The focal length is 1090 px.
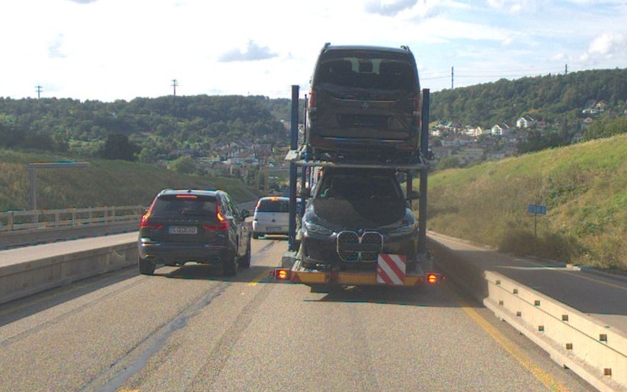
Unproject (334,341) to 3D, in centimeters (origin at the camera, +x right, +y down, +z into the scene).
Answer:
(22, 150, 1174)

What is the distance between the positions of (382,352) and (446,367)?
115 cm

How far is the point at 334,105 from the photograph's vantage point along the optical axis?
1689 cm

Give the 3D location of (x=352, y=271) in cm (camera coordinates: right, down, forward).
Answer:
(66, 119, 1800)

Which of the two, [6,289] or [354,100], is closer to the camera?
[6,289]

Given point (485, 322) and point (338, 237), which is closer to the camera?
point (485, 322)

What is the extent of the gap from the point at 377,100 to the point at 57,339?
702 cm

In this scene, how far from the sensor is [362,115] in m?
17.0

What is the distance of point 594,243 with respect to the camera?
2775 cm

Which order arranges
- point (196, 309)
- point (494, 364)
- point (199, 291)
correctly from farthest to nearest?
point (199, 291) > point (196, 309) > point (494, 364)

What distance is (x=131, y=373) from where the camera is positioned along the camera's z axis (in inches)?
375

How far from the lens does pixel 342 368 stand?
388 inches

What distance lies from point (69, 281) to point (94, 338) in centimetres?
719

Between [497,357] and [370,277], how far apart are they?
19.4ft

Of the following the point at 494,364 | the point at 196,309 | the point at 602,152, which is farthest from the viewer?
the point at 602,152

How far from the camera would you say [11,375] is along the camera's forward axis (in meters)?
9.37

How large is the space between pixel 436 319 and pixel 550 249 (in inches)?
614

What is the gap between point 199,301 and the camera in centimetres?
1610

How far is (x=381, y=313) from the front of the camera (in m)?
14.6

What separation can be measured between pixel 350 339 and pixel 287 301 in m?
4.54

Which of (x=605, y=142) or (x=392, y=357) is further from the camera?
(x=605, y=142)

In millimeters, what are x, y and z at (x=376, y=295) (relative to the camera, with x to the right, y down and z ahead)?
(983, 1476, 16946)

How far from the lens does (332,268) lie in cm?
1734
